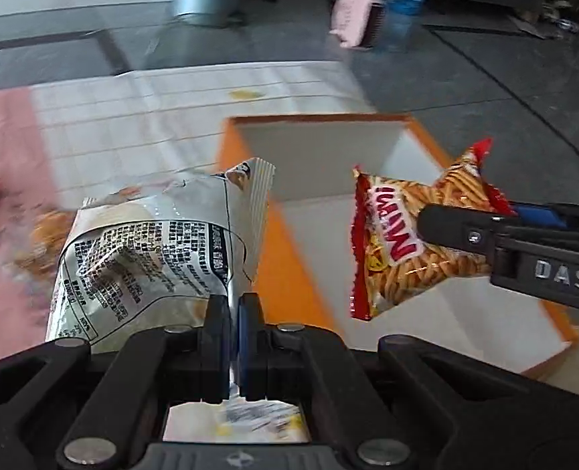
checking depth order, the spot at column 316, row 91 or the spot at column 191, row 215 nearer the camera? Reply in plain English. The nearer one is the spot at column 191, row 215.
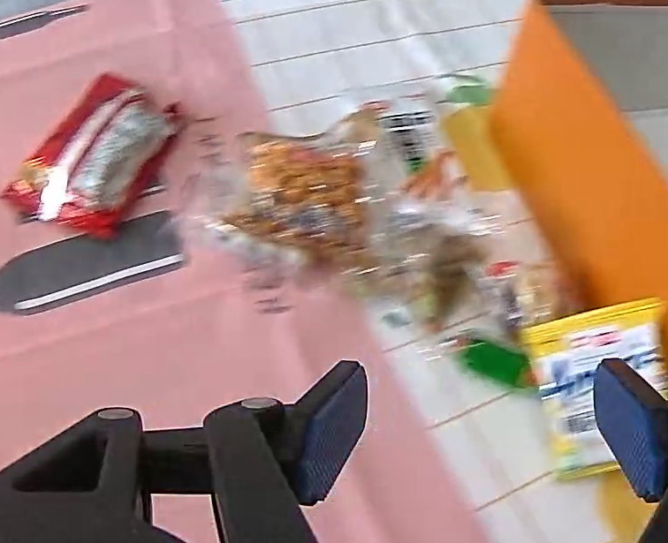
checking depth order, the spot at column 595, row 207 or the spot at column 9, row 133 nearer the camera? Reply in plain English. The nearer one is the spot at column 595, row 207.
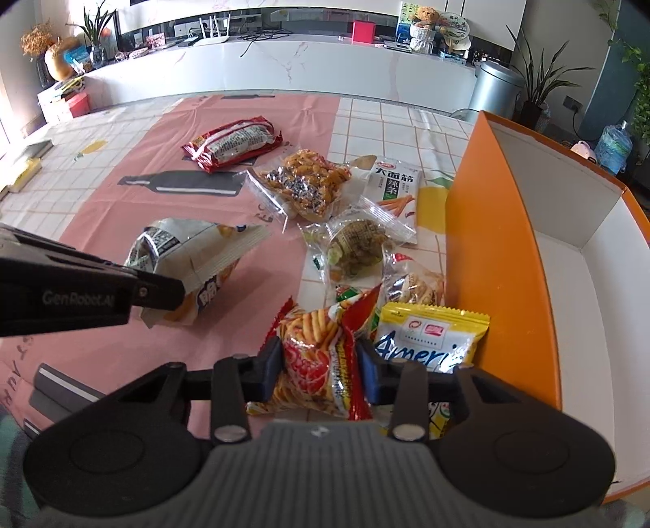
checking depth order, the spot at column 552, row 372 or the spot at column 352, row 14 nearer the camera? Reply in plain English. The nearer one is the spot at column 552, row 372.
